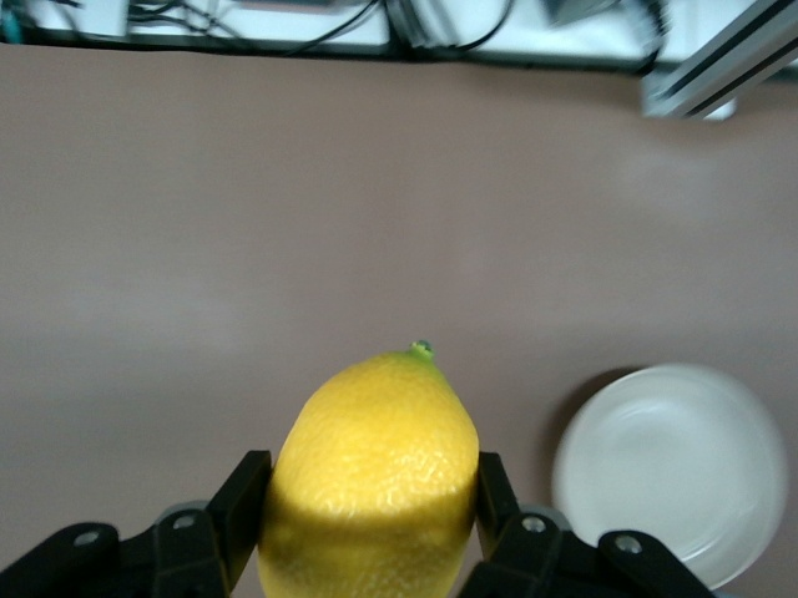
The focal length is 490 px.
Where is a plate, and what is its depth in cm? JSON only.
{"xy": [671, 455], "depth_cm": 43.2}
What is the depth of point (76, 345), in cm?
41.8
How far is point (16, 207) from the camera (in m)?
0.421
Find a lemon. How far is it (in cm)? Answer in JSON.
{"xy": [372, 488], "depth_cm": 11.8}
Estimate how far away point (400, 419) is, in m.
0.129
